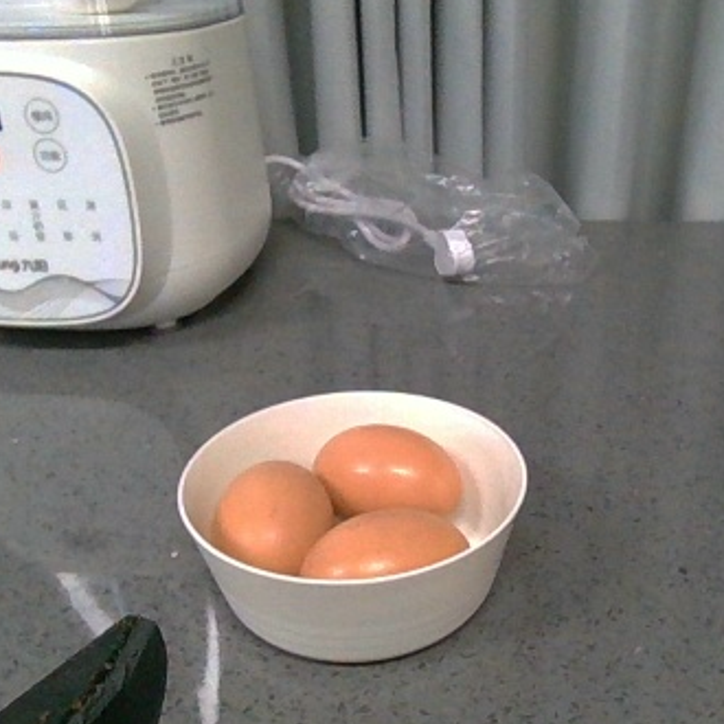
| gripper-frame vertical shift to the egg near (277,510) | 0.094 metres down |
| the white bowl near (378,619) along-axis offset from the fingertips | 0.127 metres |
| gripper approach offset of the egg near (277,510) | 0.165 metres |
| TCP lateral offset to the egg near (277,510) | 0.060 metres to the left |
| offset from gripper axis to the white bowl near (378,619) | 0.024 metres to the left; 0.108 metres down |
